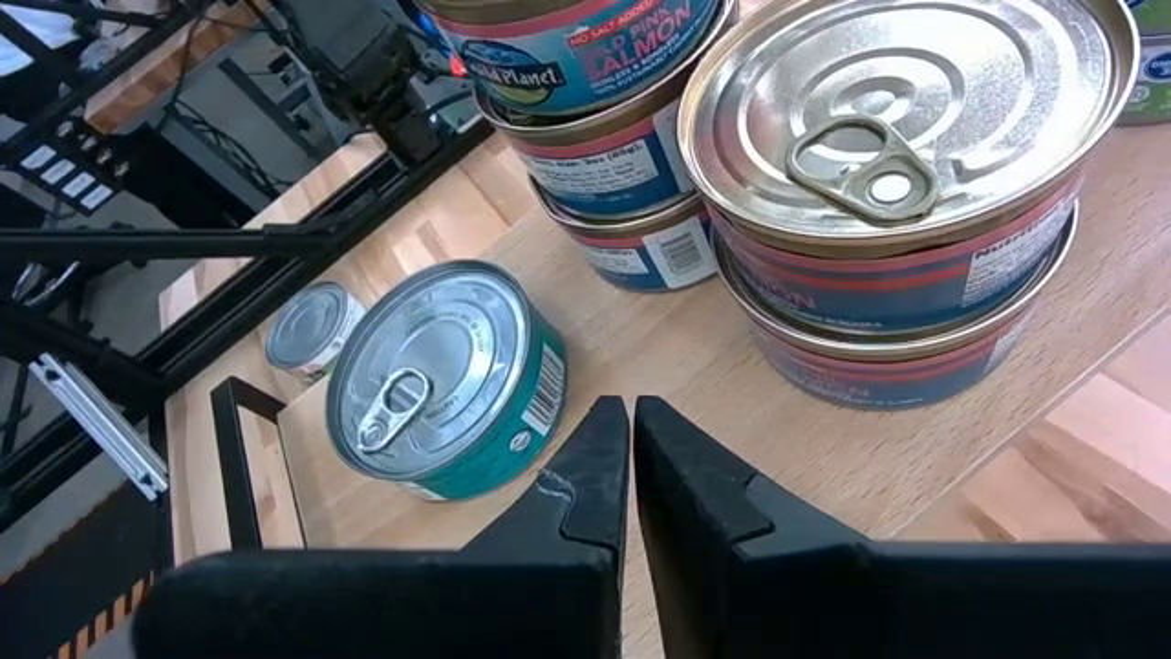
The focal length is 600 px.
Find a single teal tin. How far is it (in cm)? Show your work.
Location: (441, 374)
Opposite edges: (350, 466), (540, 314)
Size in the image = sqrt((540 - 350)**2 + (466 - 314)**2) = 243 px
True size ~ 8.3 cm
Distance from the camera = focal length * true size / size in the image = 600 * 8.3 / 243 = 20.5 cm
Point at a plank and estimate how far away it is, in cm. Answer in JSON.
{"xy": [732, 421], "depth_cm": 18.9}
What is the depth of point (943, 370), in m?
0.151
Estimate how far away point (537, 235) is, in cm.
26.6
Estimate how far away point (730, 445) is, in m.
0.185
